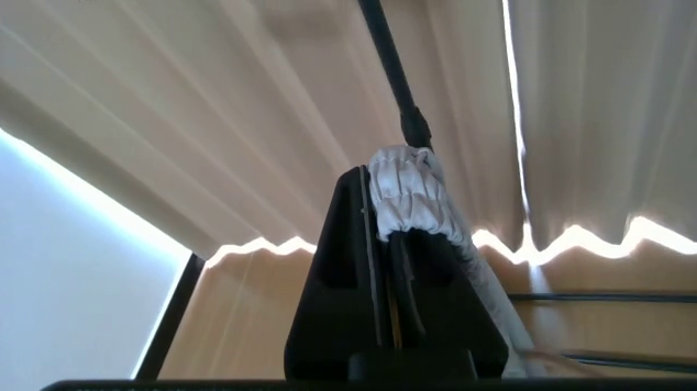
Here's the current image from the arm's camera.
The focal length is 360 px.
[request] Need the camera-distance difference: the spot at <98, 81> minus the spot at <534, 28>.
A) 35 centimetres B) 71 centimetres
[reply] A)
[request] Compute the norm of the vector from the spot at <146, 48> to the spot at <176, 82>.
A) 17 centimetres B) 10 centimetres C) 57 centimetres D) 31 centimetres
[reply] B)
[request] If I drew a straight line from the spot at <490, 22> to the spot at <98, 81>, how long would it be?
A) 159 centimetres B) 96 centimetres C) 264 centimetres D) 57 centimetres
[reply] B)
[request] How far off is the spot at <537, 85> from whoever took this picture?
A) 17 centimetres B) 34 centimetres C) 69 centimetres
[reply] C)
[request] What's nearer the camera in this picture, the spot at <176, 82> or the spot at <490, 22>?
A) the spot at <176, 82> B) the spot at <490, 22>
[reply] B)
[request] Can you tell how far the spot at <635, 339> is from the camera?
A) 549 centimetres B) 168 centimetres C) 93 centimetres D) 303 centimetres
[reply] C)
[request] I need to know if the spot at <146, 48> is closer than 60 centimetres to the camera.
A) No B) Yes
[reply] A)
